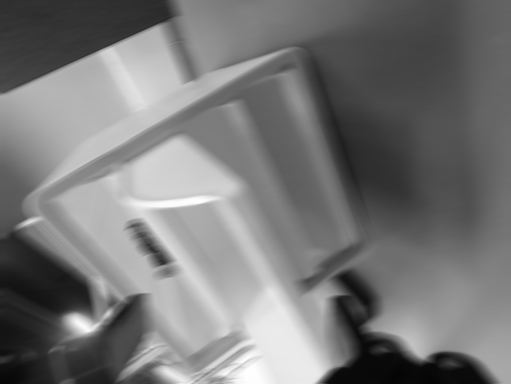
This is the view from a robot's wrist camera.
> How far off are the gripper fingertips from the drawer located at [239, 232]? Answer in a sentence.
The drawer located at [239, 232] is 1.7 inches away.
